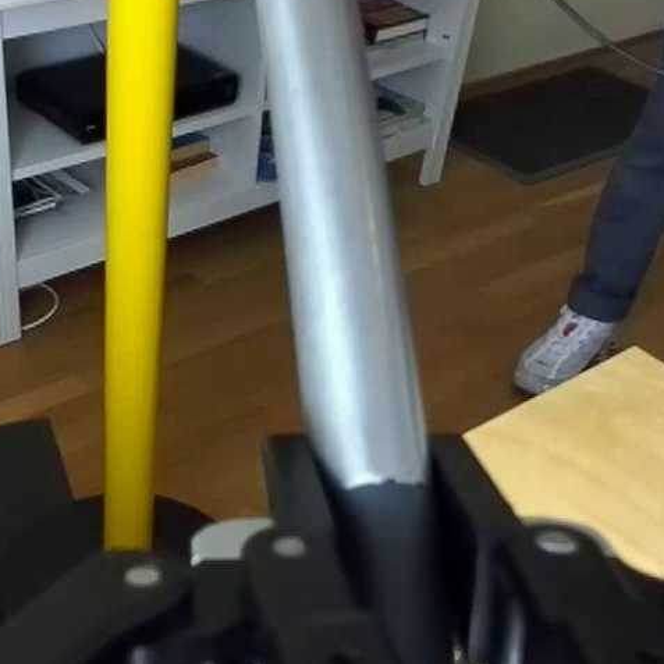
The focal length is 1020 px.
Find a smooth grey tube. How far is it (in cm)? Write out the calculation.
Location: (348, 298)
Edges: (281, 198), (386, 185)
Apparent size = sqrt((386 - 281)^2 + (198 - 185)^2) = 106 px
True size: about 1.7 cm
Depth = focal length * true size / apparent size = 1020 * 1.7 / 106 = 16.4 cm
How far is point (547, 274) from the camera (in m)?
2.12
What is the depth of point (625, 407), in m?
0.59
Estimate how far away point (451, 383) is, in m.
1.84
